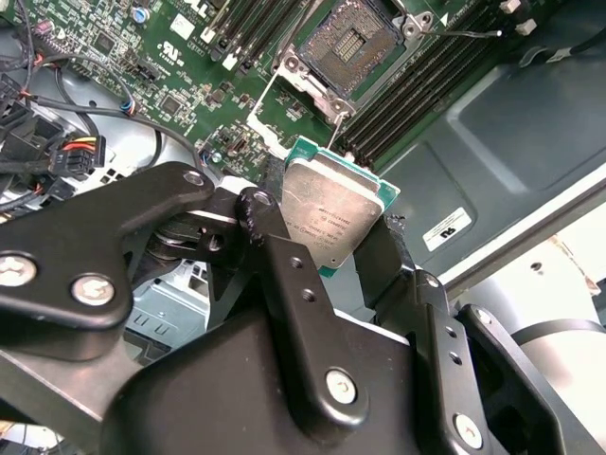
camera to the cpu near (329, 210) distance pls
Answer in centimeters. Just the number. -> 14.2
depth of the spot at pixel (441, 364)
Answer in centimeters. Just the number. -> 8.2
Work out how far the spot at pixel (188, 301) is from the camera's viewpoint. Answer in centimeters. Just the number. -> 30.2
In terms of depth, which comes first from the camera: the spot at pixel (325, 174) or the spot at pixel (525, 141)? -> spot at pixel (325, 174)
